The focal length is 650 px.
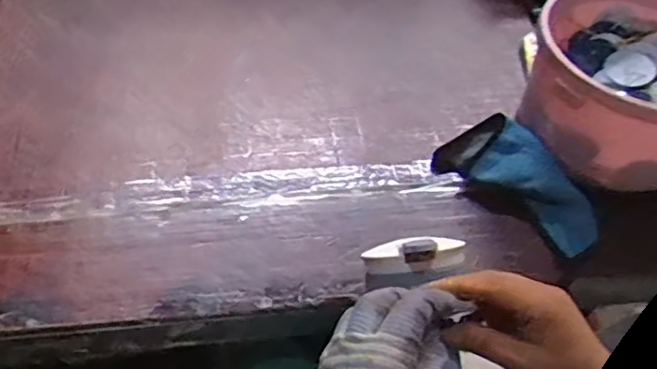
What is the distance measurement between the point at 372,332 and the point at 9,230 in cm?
41.7

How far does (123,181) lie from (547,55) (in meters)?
0.460

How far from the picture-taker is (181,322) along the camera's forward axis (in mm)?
595

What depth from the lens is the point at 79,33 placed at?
86.6 cm

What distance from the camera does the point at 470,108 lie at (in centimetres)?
78.9

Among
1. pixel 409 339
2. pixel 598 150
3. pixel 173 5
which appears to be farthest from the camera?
pixel 173 5

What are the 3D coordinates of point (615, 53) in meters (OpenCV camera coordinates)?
(0.325, -0.148, 0.740)

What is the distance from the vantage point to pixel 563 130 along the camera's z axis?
66.5cm

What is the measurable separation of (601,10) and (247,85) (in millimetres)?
420

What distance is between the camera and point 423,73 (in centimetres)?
82.5

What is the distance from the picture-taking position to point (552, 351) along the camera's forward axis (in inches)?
16.50

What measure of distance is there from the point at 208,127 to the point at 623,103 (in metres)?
0.436

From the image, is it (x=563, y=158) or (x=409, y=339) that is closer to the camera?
(x=409, y=339)

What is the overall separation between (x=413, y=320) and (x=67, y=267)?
0.367 m

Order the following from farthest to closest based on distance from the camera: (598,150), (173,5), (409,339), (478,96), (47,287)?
(173,5)
(478,96)
(598,150)
(47,287)
(409,339)

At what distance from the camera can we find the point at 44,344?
58.5 centimetres

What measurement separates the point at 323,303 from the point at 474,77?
383 millimetres

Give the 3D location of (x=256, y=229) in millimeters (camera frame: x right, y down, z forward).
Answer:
(-71, 45, 650)

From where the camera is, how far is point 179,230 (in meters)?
0.642

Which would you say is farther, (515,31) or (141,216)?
(515,31)

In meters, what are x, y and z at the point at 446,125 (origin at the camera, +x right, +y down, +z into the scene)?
(0.140, -0.071, 0.775)

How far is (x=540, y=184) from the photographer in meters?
0.679

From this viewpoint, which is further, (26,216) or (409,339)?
(26,216)
